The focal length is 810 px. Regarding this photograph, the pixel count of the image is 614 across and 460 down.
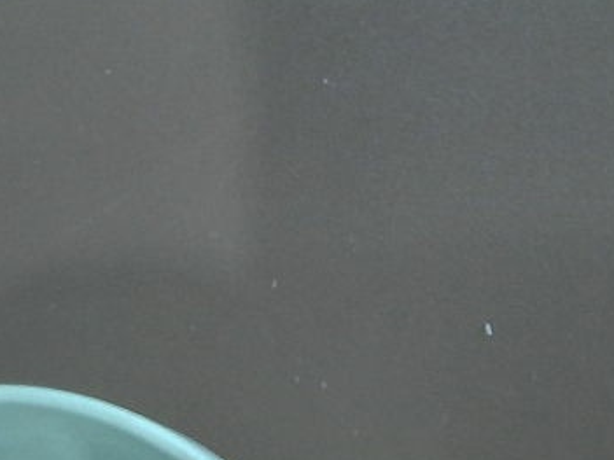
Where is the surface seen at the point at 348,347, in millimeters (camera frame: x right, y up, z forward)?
(10, -29, 198)

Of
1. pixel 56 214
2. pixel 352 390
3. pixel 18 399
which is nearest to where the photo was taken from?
pixel 18 399

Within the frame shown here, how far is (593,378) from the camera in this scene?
186 millimetres

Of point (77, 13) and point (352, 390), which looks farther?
point (77, 13)

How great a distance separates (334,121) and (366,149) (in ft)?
0.036

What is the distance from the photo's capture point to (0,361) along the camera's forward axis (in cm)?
21.6

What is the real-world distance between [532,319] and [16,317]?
134 mm

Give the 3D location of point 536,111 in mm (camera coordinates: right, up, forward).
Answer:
(54, 28, 196)

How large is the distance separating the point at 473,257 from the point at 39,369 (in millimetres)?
117

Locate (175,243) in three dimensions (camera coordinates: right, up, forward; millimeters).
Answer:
(-34, -4, 210)

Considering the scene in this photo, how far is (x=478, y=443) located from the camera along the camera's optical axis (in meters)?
0.189

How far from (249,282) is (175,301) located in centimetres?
2.0

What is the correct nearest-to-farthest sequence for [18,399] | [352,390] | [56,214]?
[18,399] < [352,390] < [56,214]

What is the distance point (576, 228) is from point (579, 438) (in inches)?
1.93

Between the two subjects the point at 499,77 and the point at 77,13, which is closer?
the point at 499,77

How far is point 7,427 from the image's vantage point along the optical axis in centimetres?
17.7

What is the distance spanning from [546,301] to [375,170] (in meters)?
0.052

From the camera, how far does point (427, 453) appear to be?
191mm

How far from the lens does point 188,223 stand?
0.210 meters

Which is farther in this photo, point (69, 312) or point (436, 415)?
point (69, 312)

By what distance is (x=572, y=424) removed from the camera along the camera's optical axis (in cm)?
18.5

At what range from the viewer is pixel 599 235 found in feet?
0.621

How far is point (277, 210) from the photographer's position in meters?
0.206
